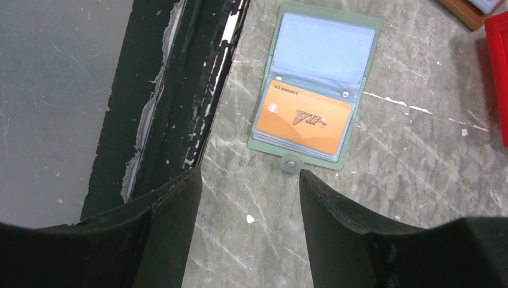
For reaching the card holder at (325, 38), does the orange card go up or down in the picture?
Up.

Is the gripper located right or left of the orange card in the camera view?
Left.

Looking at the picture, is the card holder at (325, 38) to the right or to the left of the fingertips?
Right.

